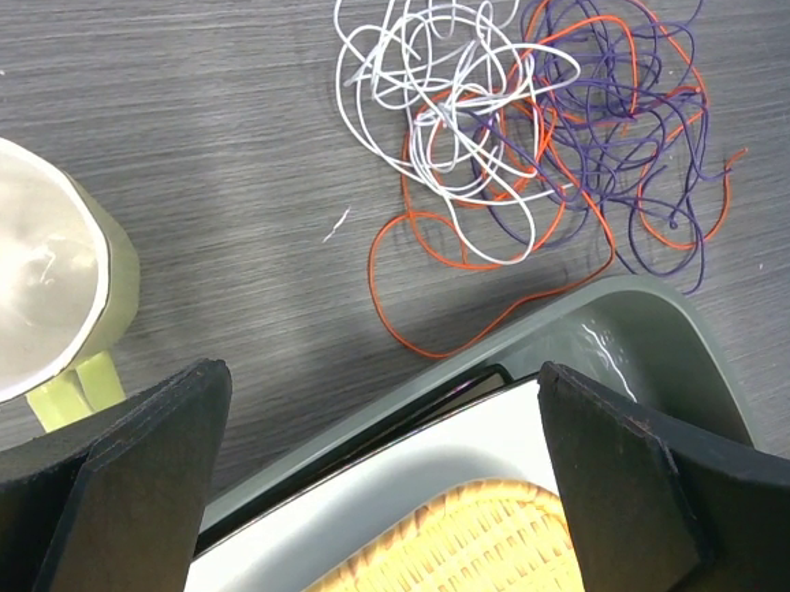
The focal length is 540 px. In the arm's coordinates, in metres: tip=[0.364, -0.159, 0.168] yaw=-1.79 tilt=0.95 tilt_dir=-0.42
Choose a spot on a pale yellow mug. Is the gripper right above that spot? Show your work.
Pale yellow mug: at (45, 263)
Where the gripper would land: (311, 354)
Gap right in the picture ≈ -0.128 m
Gap up in the picture ≈ 0.045 m
Picture right, in the arm's axes = (cos(yaw), sin(yaw)) = (cos(-1.79), sin(-1.79)) = (-0.217, -0.976)
Picture up, in the arm's axes = (-sin(yaw), cos(yaw)) = (0.976, -0.217)
Move = gap right × picture right + gap up × picture up = -0.128 × (-0.217, -0.976) + 0.045 × (0.976, -0.217) = (0.072, 0.115) m
Target = tip + move = (0.364, -0.159) + (0.072, 0.115) = (0.436, -0.044) m
Distance to move = √(0.072² + 0.115²) = 0.136 m
Lined up (within 0.02 m)? 0.136 ≥ 0.02, so no
